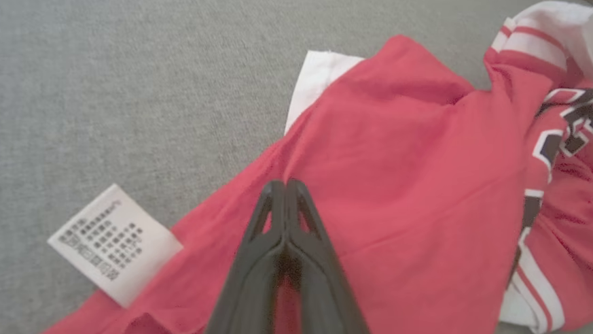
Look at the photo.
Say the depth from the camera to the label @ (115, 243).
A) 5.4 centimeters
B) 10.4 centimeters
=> B
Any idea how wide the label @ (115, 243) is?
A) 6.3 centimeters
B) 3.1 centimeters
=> B
